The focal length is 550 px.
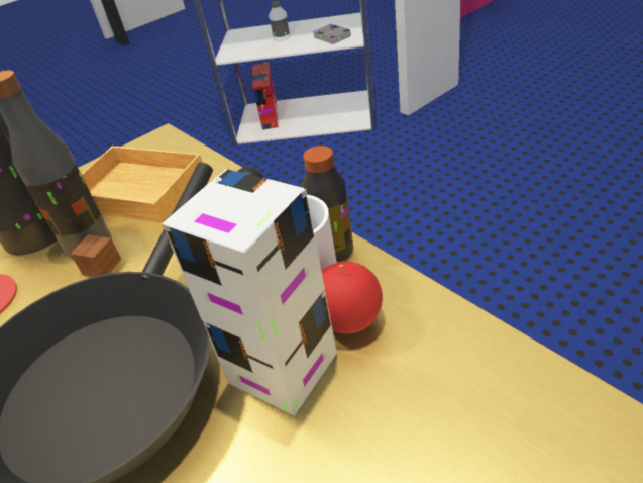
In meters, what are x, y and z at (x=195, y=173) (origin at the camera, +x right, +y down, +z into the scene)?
(-0.154, -0.083, 0.670)

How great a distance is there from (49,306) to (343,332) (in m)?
0.31

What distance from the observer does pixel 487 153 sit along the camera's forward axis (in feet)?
6.01

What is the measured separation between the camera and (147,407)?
1.661 ft

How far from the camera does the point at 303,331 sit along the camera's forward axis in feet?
1.50

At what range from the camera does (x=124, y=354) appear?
1.831ft

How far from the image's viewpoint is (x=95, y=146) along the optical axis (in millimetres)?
2249

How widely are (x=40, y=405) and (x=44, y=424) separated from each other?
2.4 cm

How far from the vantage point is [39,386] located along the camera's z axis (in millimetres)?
542

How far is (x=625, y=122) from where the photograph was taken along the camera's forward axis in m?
1.86

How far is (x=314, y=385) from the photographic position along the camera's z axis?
1.650ft

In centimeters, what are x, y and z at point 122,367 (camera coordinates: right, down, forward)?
(-19.7, 12.4, 54.6)

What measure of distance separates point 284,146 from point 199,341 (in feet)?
5.18

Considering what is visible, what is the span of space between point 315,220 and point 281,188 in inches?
7.01

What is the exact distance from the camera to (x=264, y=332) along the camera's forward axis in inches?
16.26

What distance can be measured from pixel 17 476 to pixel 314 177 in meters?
0.38

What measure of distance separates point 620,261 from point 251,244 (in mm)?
1310

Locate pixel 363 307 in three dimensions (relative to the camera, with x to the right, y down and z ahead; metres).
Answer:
(0.039, 0.060, 0.506)
